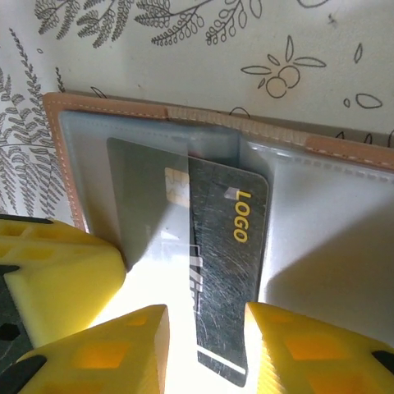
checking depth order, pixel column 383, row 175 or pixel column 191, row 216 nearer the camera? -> Pixel column 383, row 175.
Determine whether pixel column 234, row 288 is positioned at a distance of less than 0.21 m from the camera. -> Yep.
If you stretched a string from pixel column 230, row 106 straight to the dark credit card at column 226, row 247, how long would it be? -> 0.041 m.
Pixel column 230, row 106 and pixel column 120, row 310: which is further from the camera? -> Pixel column 120, row 310.
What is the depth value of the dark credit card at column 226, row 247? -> 0.097 m.
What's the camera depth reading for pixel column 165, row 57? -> 0.090 m.
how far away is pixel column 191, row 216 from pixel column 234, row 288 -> 0.027 m.
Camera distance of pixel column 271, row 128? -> 0.079 m.
